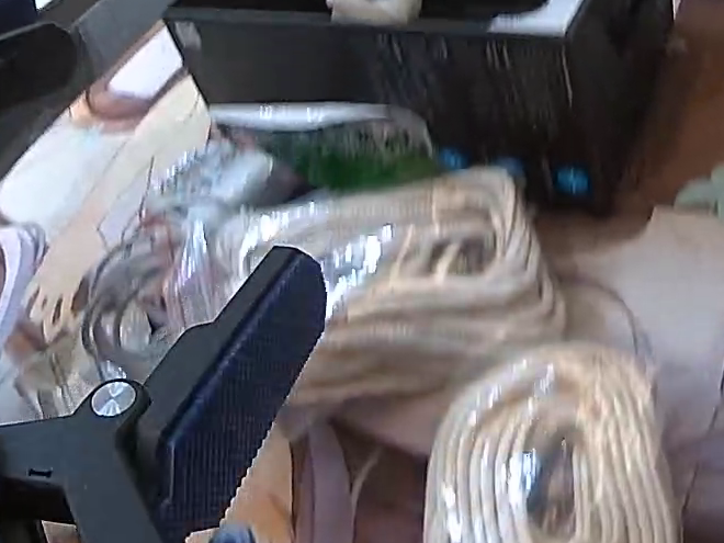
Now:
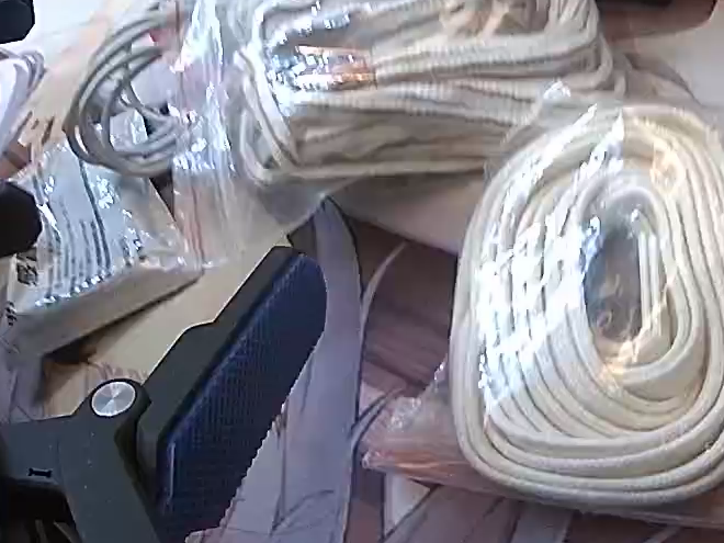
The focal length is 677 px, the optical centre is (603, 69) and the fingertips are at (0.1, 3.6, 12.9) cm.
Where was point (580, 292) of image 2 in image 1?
[524, 506]
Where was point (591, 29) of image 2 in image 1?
[533, 265]
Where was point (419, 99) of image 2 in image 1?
[386, 338]
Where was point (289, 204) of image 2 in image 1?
[283, 420]
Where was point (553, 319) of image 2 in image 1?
[503, 525]
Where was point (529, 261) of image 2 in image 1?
[482, 479]
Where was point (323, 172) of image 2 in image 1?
[311, 395]
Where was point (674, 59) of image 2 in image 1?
[610, 275]
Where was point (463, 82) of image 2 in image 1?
[423, 321]
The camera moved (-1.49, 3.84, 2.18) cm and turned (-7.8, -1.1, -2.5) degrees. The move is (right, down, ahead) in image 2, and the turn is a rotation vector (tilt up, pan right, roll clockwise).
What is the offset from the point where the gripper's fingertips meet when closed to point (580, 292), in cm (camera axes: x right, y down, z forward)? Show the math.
Same point in image 1: (524, 506)
Lens distortion: too large to triangulate
Depth ≈ 11.9 cm
Right of the camera ≈ -0.4 cm
Down from the camera ≈ 4.1 cm
Offset = (right, down, depth) - fingertips = (-0.4, 4.1, 11.9) - (0.1, 3.6, 12.9) = (-0.5, 0.5, -1.0) cm
Between the fingers? yes
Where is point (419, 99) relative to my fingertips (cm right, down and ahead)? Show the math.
Same point in image 1: (386, 338)
Lens distortion: too large to triangulate
Depth ≈ 14.5 cm
Right of the camera ≈ -4.1 cm
Down from the camera ≈ 0.7 cm
Offset = (right, down, depth) - fingertips = (-4.1, 0.7, 14.5) - (0.1, 3.6, 12.9) = (-4.2, -2.9, 1.6) cm
Between the fingers? no
